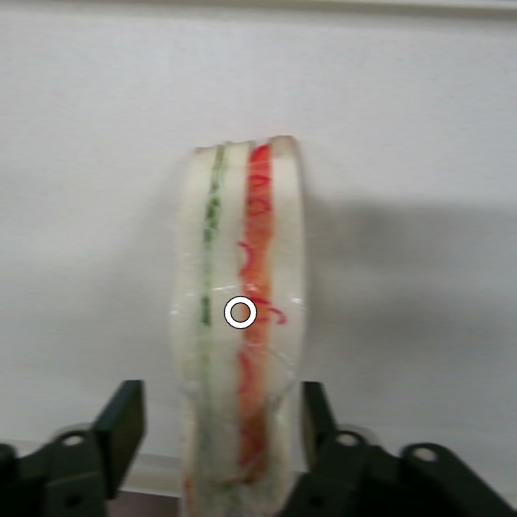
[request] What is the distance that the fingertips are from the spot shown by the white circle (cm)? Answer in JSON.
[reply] {"estimate_cm": 3.9}
